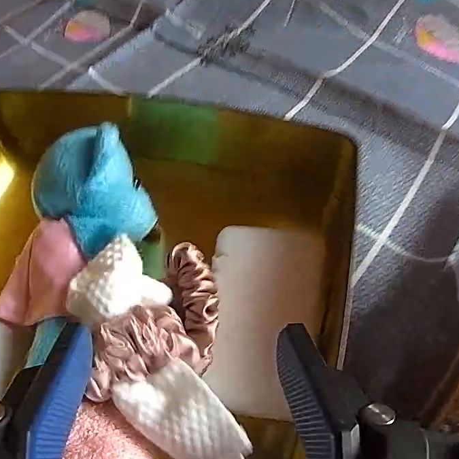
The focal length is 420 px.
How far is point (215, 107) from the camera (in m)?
0.23
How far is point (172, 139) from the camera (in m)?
0.26
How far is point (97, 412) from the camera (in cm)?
15.5
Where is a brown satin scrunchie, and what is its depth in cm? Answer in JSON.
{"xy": [191, 281], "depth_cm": 19.0}
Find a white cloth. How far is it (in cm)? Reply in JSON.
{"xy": [172, 406], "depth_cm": 14.9}
